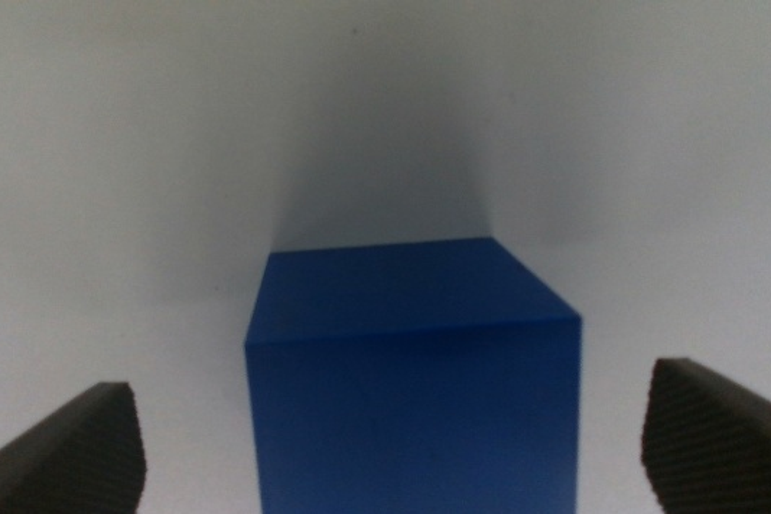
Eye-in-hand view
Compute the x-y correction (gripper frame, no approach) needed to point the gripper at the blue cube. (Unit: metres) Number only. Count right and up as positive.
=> 0.004, 0.014
